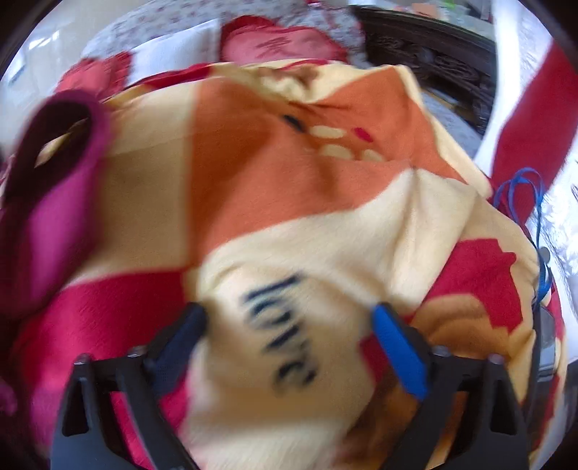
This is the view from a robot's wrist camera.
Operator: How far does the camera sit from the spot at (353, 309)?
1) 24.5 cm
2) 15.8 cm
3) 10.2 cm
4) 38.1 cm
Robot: 3)
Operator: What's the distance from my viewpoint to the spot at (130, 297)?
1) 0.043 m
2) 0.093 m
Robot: 2)
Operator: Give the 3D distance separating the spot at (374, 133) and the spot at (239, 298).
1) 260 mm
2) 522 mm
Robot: 1)
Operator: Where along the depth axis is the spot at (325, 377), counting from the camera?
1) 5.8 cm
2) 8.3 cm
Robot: 2)
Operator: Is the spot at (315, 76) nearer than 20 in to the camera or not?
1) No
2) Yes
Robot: 2)
